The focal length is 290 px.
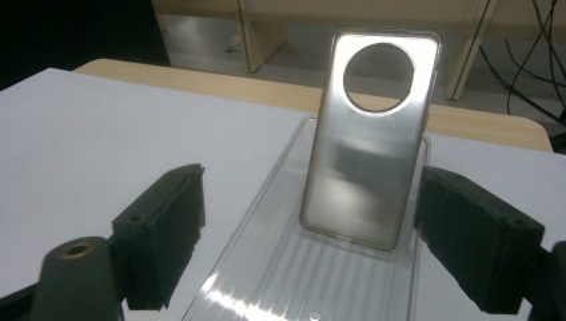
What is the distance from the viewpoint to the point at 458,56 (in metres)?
1.432

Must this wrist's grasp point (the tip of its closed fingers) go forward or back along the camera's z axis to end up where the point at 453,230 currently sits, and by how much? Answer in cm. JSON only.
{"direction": "back", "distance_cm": 3.0}

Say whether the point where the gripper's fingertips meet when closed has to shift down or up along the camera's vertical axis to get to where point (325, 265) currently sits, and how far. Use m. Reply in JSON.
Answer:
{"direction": "down", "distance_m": 0.075}

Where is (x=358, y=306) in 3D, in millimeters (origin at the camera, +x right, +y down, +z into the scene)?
(53, 102, 202)

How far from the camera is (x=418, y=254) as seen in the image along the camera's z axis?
0.228 meters

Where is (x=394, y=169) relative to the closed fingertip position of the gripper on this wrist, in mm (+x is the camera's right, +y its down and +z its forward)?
(78, 0, 112)

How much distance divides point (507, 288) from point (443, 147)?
28.1 centimetres

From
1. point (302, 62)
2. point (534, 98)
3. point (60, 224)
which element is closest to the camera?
point (60, 224)

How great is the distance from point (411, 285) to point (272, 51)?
6.536 ft

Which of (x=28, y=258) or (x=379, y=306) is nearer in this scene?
(x=379, y=306)

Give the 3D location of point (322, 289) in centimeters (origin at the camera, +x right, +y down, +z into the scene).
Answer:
(2.9, 9.4, 21.2)

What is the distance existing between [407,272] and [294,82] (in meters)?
1.605

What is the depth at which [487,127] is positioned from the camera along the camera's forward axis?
0.364 metres

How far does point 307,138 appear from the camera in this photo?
1.128 feet

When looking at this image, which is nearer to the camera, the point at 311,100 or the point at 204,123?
the point at 204,123

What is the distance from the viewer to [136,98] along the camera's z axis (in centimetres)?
44.1

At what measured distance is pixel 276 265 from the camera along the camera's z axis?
230mm

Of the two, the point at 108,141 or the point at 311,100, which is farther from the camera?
the point at 311,100

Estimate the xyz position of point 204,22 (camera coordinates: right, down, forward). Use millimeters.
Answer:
(-702, -1245, 2601)

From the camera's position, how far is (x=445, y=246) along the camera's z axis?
0.085 m

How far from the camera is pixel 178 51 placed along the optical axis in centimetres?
217.7

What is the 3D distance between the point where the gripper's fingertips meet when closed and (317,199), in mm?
136

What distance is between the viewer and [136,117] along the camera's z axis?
1.324ft

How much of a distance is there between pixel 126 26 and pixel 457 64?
1614 mm

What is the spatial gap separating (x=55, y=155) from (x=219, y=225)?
0.246 metres

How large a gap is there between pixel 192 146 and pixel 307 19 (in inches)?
55.95

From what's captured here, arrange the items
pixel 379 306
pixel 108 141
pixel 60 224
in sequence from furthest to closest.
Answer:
pixel 108 141
pixel 60 224
pixel 379 306
